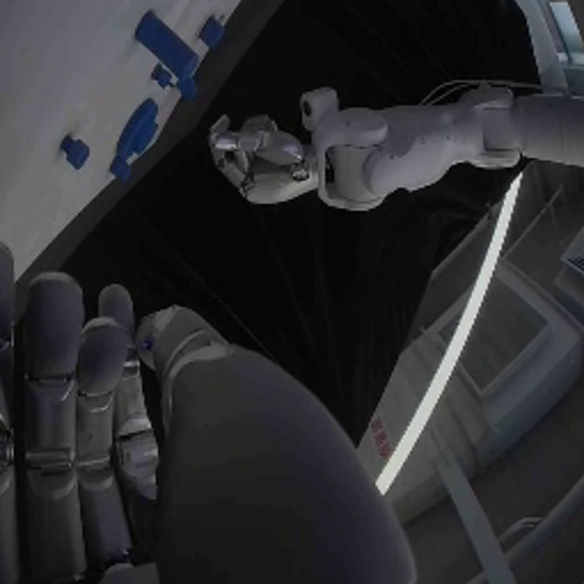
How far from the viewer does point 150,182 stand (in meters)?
0.619

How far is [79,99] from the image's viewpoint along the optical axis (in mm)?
128

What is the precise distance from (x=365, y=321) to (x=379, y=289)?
125 millimetres

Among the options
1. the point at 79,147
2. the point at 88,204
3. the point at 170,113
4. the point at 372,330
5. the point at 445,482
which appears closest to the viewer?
the point at 79,147

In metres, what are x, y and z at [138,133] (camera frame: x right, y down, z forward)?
(-0.139, -0.132, 0.271)

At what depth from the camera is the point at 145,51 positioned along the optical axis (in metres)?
0.175

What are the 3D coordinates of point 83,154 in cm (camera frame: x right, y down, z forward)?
(-10.7, -6.7, 14.1)

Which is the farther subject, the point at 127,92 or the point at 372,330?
the point at 372,330

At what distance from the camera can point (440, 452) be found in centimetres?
219.5

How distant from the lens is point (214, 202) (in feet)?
2.539

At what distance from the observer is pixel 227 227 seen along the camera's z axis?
2.601ft

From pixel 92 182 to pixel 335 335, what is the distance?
98.4 centimetres

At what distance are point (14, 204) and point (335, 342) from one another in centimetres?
110.6

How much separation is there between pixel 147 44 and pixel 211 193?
64.3 centimetres

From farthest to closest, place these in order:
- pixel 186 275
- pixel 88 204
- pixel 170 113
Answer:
pixel 186 275
pixel 170 113
pixel 88 204

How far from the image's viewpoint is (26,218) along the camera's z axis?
0.146 m

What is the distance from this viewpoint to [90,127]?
165mm

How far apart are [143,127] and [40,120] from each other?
0.186m

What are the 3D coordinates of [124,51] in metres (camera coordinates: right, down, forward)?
(-0.083, -0.117, 0.146)

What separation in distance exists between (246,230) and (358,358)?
695 mm

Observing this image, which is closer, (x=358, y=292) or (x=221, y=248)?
(x=221, y=248)

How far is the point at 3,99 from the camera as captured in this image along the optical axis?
0.230ft

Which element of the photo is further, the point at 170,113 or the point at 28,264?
the point at 170,113
